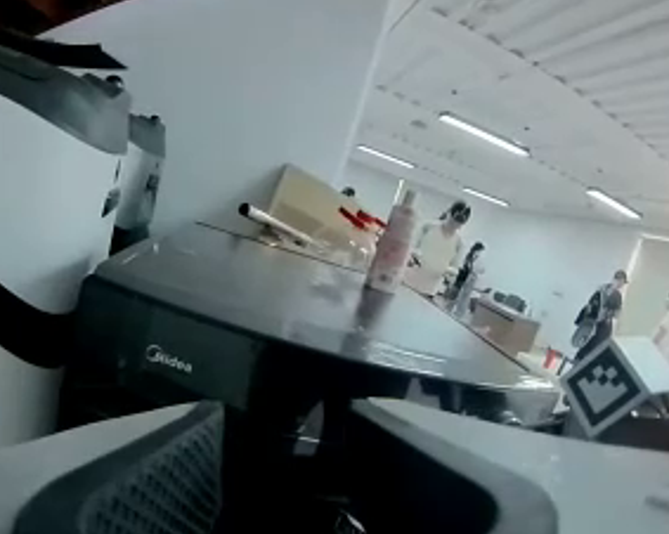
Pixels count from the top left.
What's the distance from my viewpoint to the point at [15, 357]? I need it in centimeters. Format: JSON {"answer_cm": 42.4}
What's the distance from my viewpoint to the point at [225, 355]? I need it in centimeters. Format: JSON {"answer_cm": 32.2}
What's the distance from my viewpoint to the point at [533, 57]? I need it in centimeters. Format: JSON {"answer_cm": 245.6}
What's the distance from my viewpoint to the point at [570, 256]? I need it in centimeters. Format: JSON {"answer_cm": 536.4}
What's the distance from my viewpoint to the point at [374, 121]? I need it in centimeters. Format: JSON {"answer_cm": 506.5}
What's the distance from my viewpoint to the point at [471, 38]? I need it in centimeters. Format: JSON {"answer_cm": 240.2}
